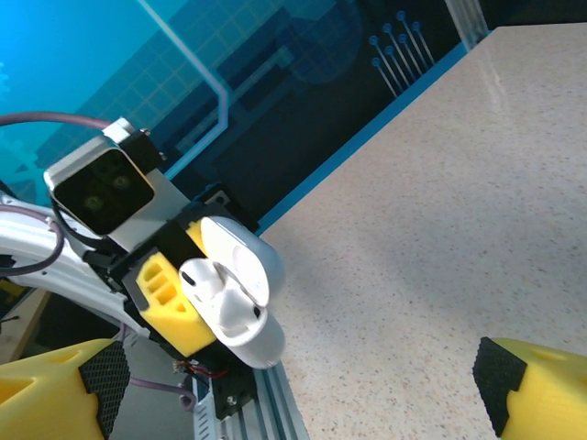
How much more distant from the viewpoint is pixel x=400, y=348 than the case seen at x=259, y=344? Report lengths in inches. Answer: 10.8 inches.
Between the case seen at x=259, y=344 and pixel x=398, y=381, what's the distance? Report lengths in inches. Answer: 12.1 inches.
Estimate how far pixel x=358, y=309 lies from pixel x=364, y=358 in the physical scene. Report lengths in inches. Answer: 2.8 inches.
What's the difference between how far pixel x=396, y=221 is and how far pixel x=557, y=179 is from the camera? Report lengths in inches. Answer: 4.9 inches.
Looking at this photo, what's the depth of pixel x=138, y=183? Report lengths in inches. Answer: 8.1 inches.
